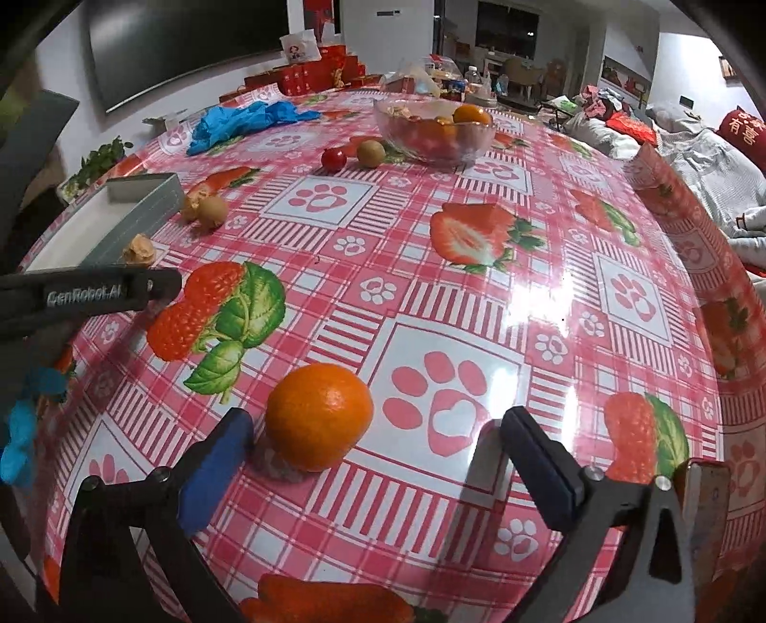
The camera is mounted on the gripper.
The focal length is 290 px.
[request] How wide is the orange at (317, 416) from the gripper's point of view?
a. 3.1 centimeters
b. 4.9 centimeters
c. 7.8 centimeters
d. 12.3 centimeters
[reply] a. 3.1 centimeters
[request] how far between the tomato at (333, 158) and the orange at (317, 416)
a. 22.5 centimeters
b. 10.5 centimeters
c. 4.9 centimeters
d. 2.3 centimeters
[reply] a. 22.5 centimeters
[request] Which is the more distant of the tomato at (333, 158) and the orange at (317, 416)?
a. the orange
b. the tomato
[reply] b. the tomato
